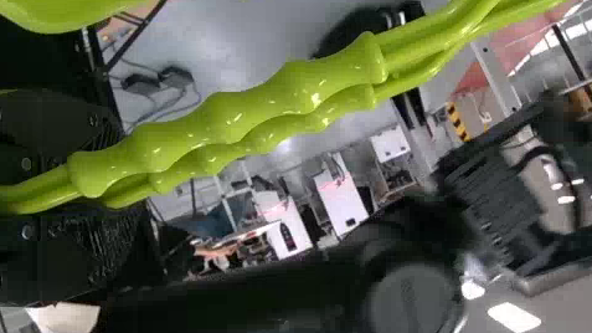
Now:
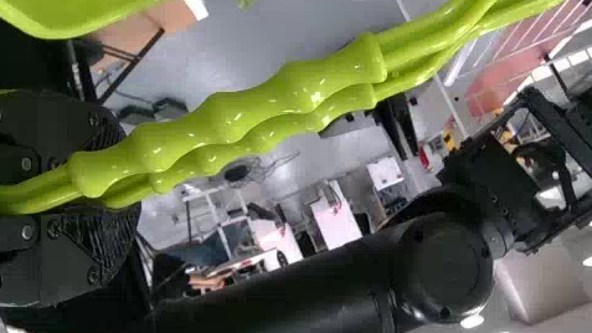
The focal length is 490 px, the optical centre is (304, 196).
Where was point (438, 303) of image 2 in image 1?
moved
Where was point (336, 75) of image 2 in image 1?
moved
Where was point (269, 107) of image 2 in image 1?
moved
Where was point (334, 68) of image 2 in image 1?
moved
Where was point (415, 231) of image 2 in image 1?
moved
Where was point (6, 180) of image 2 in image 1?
on the gripper
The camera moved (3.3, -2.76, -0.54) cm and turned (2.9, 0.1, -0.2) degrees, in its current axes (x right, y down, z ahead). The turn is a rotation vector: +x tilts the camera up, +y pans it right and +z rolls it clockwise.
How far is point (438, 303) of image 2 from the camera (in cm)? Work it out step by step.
Match in image 1: it moved, so can't triangulate
Depth by eye ≈ 31.9 cm
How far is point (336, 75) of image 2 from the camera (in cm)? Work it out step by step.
Match in image 1: it moved, so can't triangulate
Depth by eye ≈ 14.8 cm
